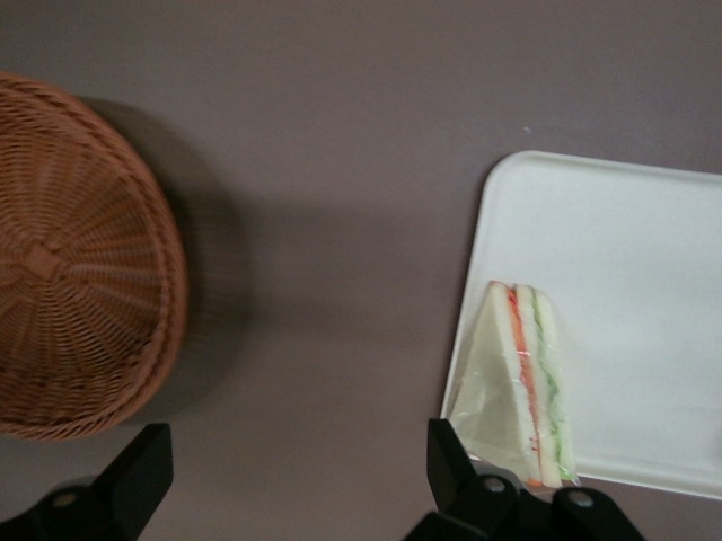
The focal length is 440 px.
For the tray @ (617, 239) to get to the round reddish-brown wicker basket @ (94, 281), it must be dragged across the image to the left.
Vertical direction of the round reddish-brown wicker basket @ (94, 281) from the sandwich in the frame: up
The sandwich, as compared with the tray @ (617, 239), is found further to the left in the image.
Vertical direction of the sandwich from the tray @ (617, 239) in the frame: down
